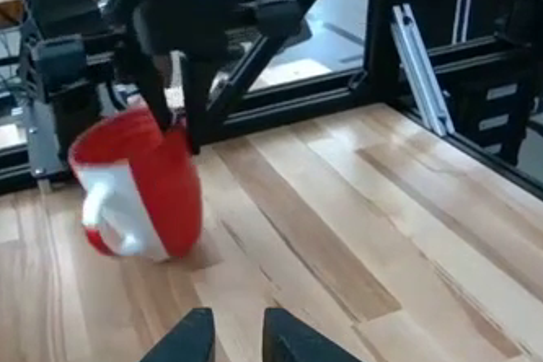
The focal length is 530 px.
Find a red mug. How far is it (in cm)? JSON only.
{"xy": [132, 165], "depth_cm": 37.3}
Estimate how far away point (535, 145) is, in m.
2.114
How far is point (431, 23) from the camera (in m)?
2.609
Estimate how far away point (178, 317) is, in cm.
39.4
